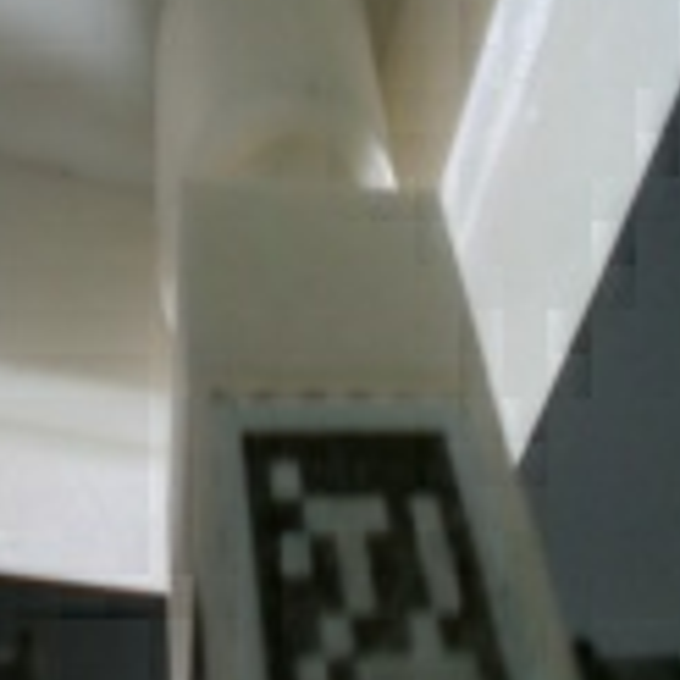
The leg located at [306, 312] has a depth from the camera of 8.1 cm.
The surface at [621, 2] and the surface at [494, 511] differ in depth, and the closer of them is the surface at [494, 511].
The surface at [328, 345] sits 8.0 cm from the camera.
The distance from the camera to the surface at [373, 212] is 8.8 cm.
